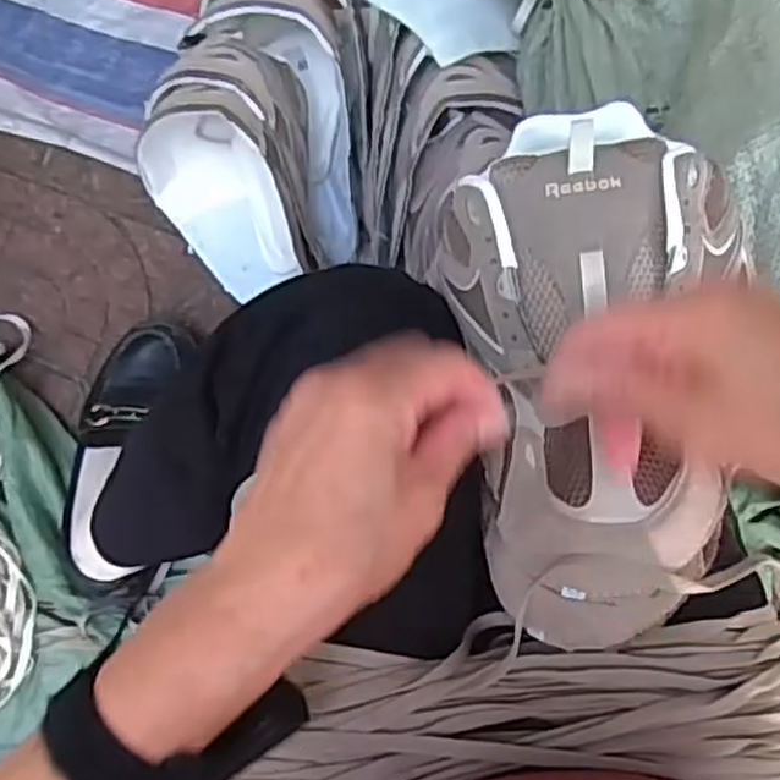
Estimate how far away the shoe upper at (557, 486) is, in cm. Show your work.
Edges: (535, 116), (629, 642)
Physical size: about 24.9 cm
Size in pixels = sqrt((629 - 535)^2 + (642 - 116)^2) = 534 px
Focal length: about 850 px
Distance = focal length * physical size / size in pixels = 850 * 24.9 / 534 = 39.6 cm
